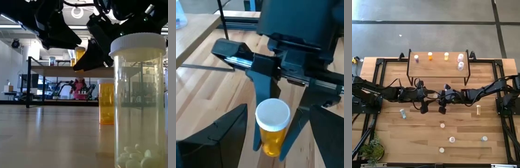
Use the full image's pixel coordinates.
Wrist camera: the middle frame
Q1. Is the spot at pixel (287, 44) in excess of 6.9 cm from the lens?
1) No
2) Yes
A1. 2)

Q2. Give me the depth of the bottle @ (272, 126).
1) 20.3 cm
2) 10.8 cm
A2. 2)

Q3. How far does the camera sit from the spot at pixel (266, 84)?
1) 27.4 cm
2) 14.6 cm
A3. 2)

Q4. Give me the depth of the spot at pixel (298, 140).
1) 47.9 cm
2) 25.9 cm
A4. 2)

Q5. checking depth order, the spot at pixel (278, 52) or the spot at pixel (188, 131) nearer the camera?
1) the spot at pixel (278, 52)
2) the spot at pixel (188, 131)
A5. 1)

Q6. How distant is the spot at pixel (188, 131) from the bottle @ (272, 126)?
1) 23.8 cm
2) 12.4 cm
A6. 1)

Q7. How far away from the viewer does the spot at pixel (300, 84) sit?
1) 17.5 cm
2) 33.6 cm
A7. 1)

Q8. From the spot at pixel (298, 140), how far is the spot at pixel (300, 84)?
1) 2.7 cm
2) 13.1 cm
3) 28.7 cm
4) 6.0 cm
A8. 2)

